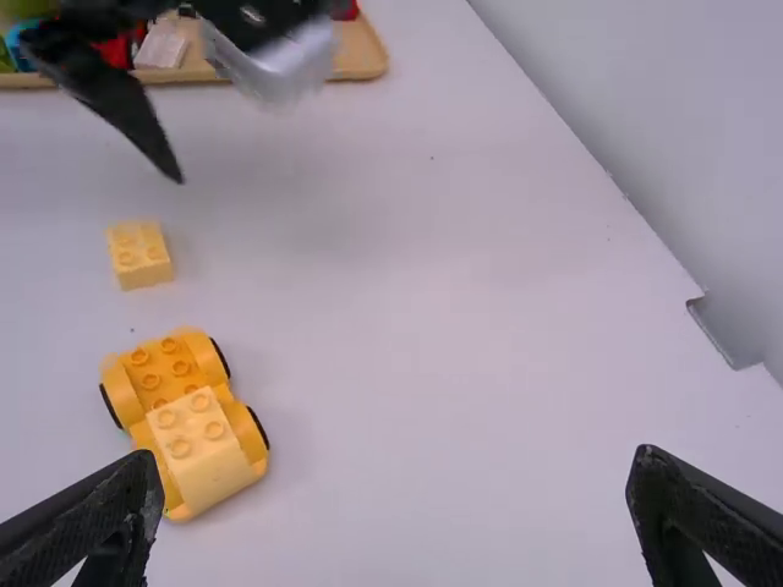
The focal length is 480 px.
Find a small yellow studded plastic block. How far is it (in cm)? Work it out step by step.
Position in the image: (140, 253)
Edges: (112, 260), (168, 245)
Size in the image = sqrt((168 - 112)^2 + (260 - 245)^2) = 58 px
Actual size: about 3.4 cm
Distance = focal length * actual size / size in the image = 480 * 3.4 / 58 = 28.1 cm
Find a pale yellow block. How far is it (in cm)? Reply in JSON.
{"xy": [196, 446], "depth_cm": 22.1}
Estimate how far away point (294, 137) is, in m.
0.418
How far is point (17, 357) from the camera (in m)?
0.266
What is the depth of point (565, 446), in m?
0.301
